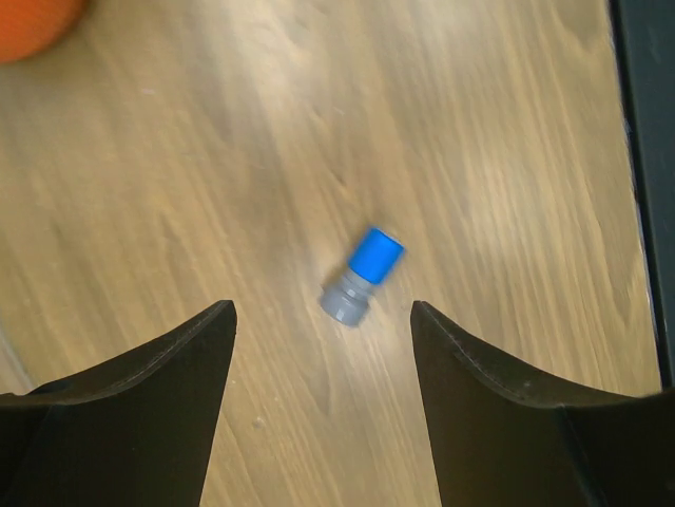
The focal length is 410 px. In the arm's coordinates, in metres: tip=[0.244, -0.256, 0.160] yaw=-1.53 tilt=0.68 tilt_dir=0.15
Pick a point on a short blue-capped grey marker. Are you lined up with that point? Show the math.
Short blue-capped grey marker: at (364, 275)
Where the gripper would land if it went straight down: (350, 243)
Offset right in the picture ~ 0.010 m
Offset up in the picture ~ -0.015 m
Picture right, in the arm's axes = (cos(yaw), sin(yaw)) = (cos(-1.53), sin(-1.53)) = (0.041, -0.999)
Picture up, in the arm's axes = (-sin(yaw), cos(yaw)) = (0.999, 0.041)
Move = offset right * picture right + offset up * picture up = 0.010 * (0.041, -0.999) + (-0.015) * (0.999, 0.041) = (-0.015, -0.011) m
Goal = tip + move = (0.244, -0.256) + (-0.015, -0.011) = (0.229, -0.267) m
Distance to move = sqrt((-0.015)**2 + (-0.011)**2) = 0.019 m
Lined up (within 0.02 m)? 0.019 < 0.02, so yes
